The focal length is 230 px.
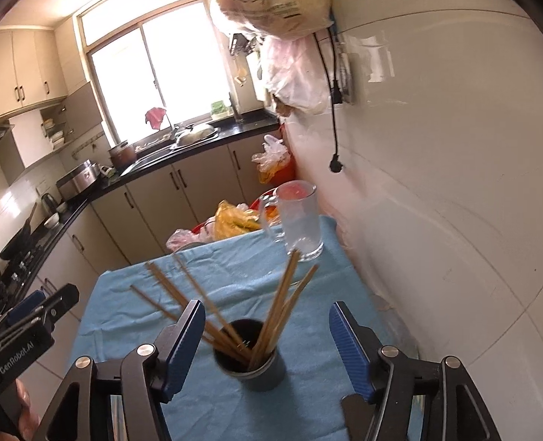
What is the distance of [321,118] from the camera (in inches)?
26.28

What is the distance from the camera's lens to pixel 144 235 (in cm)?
155.7

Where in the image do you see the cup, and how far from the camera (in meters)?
[250, 362], 0.259 meters

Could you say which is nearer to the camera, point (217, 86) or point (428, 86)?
point (428, 86)

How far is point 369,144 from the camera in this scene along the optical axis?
1.469 ft

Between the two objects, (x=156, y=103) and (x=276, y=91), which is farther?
(x=156, y=103)

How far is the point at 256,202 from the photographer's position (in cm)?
100.1

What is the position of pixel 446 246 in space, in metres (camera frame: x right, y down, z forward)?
(0.274, 0.032, 0.284)

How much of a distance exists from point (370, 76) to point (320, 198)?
2.172ft

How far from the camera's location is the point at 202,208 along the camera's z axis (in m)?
1.54

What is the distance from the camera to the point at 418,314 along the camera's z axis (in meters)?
0.39

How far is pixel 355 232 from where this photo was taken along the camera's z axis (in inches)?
26.88

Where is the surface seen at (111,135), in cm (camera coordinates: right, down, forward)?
(-142.3, -80.7, 162.1)

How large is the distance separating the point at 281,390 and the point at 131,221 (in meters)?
1.61

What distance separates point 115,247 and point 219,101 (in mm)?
1430

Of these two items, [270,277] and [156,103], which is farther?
[156,103]

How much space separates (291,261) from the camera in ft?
0.68

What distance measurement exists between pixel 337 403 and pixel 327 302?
18.4 cm
